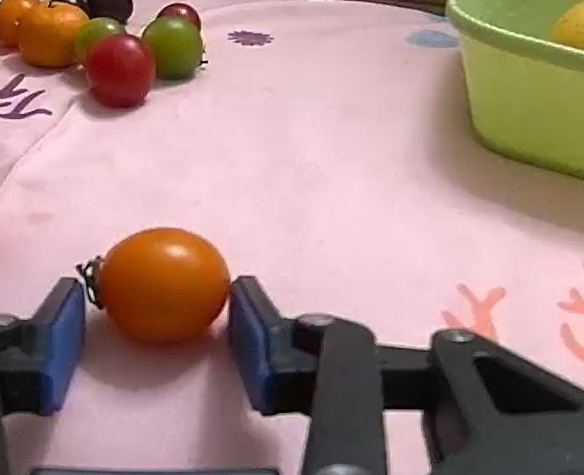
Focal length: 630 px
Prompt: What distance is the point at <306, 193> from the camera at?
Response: 22.3 cm

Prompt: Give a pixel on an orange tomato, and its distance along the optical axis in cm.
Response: <165, 284>, 13.5 cm

